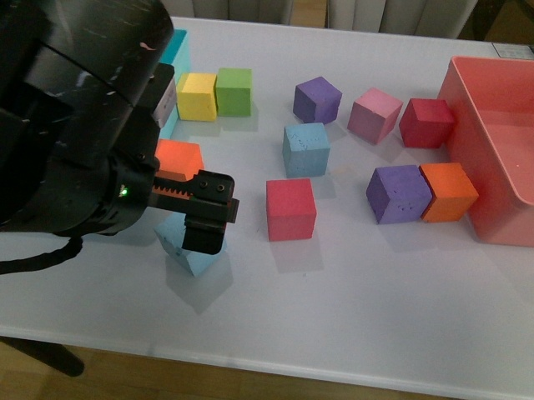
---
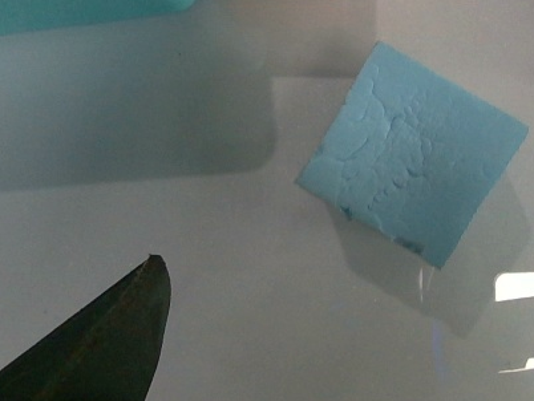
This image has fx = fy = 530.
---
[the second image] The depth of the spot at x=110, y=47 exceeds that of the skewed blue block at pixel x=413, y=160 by 9.1 cm.
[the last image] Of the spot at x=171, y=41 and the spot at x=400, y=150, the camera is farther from the spot at x=171, y=41.
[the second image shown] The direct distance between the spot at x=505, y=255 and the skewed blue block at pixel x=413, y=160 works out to 8.8 cm.
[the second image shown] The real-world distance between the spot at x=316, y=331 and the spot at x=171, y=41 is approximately 15.6 cm.
